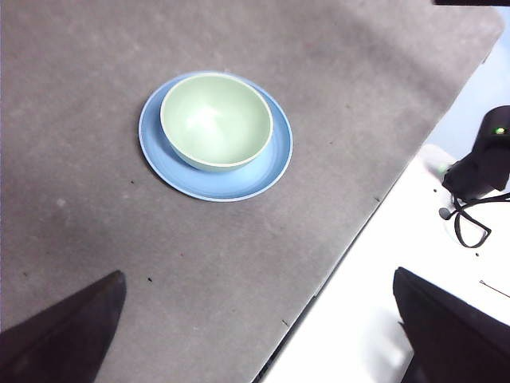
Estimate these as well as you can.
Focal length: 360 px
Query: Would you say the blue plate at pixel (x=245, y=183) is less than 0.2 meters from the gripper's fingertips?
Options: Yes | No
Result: No
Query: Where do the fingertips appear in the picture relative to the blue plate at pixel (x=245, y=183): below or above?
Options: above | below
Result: below
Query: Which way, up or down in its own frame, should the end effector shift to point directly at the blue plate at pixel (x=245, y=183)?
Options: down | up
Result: down
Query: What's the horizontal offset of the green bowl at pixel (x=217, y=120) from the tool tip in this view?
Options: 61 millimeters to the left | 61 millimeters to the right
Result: 61 millimeters to the left
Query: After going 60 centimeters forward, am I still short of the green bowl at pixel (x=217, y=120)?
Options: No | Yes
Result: No
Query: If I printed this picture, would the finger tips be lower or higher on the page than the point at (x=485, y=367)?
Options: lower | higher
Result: higher
